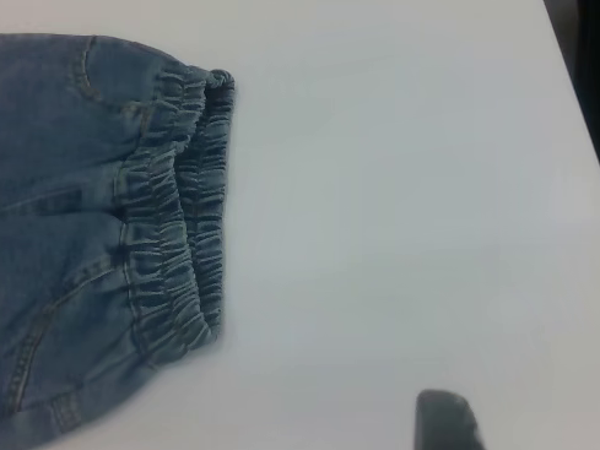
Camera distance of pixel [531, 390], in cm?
Around 41.9 cm.
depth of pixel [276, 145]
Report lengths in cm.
Around 53.8 cm.
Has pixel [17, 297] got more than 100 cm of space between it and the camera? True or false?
False.
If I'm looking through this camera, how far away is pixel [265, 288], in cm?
Around 47.7 cm.
